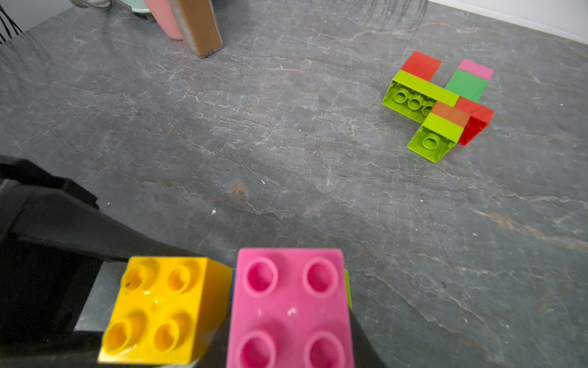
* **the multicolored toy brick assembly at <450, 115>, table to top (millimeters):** 33
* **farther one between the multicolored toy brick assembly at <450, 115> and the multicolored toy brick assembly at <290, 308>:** multicolored toy brick assembly at <450, 115>
